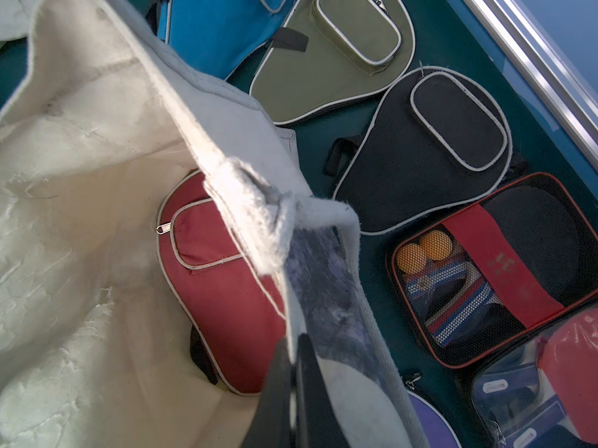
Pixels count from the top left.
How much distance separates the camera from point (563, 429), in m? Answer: About 0.350 metres
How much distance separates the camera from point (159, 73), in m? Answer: About 0.083 metres
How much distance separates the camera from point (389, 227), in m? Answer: About 0.343 metres
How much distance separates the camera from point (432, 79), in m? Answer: About 0.376 metres
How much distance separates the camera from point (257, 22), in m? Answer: About 0.371 metres
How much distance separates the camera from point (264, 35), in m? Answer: About 0.375 metres
